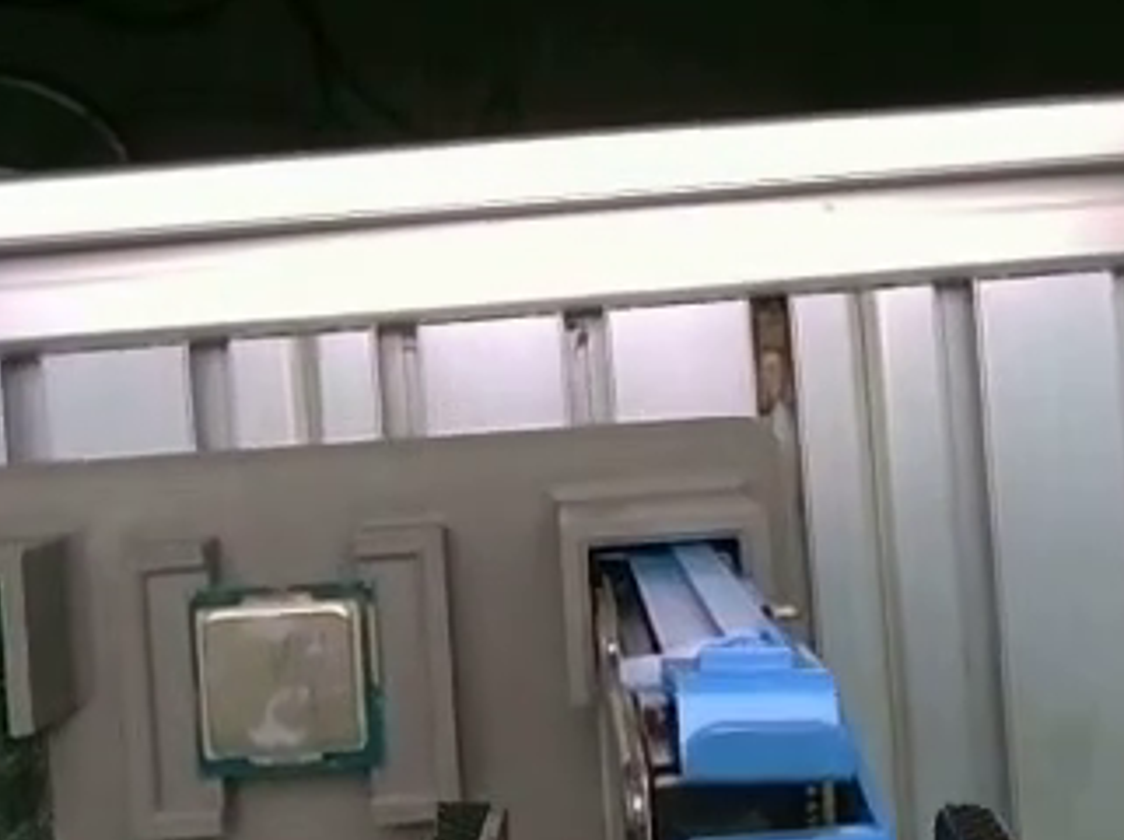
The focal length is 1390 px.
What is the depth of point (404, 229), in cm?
29.4
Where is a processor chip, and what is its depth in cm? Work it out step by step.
Pixel: (281, 656)
Endpoints: (280, 592), (291, 766)
Size in the image = sqrt((291 - 280)^2 + (766 - 592)^2) = 174 px
Physical size ≈ 3.5 cm
Distance from the camera = focal length * physical size / size in the image = 1390 * 3.5 / 174 = 28.0 cm
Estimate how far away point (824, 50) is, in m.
1.132
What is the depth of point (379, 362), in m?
0.294
